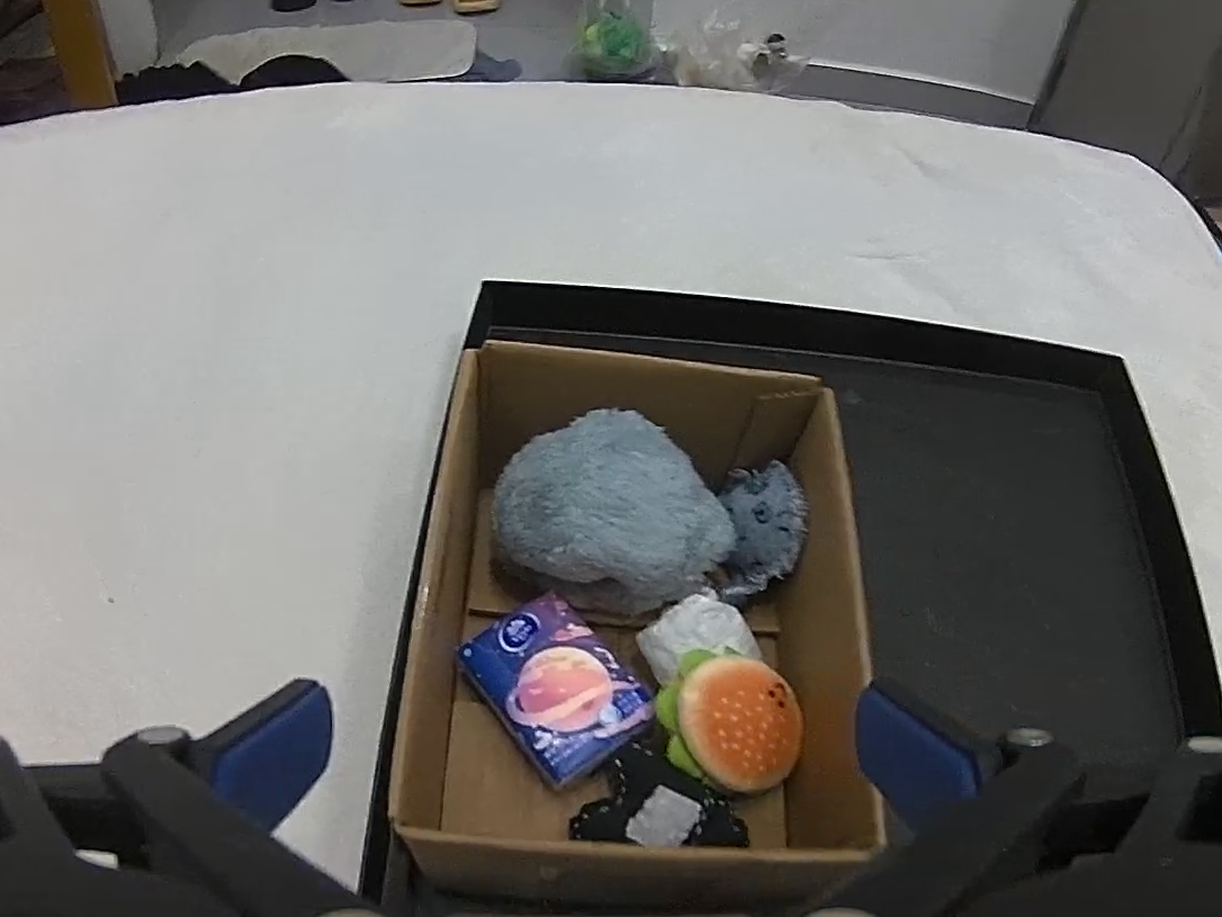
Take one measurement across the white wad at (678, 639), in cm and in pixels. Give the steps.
True span ≈ 4.5 cm
Edges: (640, 650), (744, 621)
Span in pixels = √((744 − 640)² + (650 − 621)²) = 108 px
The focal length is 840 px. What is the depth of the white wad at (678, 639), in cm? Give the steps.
Depth = focal length × true span ÷ span in pixels = 840 × 4.5 ÷ 108 = 35.0 cm
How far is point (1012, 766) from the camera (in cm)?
8.5
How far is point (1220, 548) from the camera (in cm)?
41.5
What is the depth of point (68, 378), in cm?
44.6
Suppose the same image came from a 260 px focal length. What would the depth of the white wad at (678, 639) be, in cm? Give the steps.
Depth = focal length × true span ÷ span in pixels = 260 × 4.5 ÷ 108 = 10.8 cm
